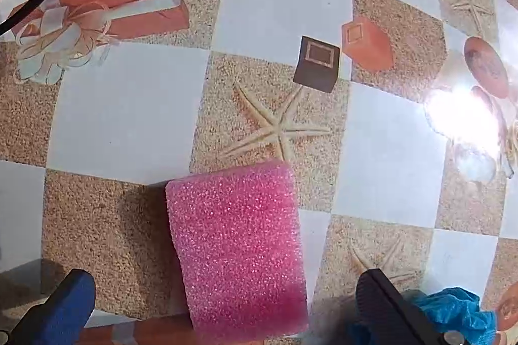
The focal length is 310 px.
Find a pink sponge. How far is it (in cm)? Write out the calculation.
Position in the image: (234, 220)
Endpoints: (179, 260), (299, 245)
Span in pixels = sqrt((299 - 179)^2 + (260 - 245)^2) = 121 px
Real span ≈ 4.4 cm
Depth = focal length * real span / span in pixels = 310 * 4.4 / 121 = 11.3 cm
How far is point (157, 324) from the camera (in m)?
0.130
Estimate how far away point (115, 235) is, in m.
0.128
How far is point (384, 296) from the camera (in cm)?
8.6
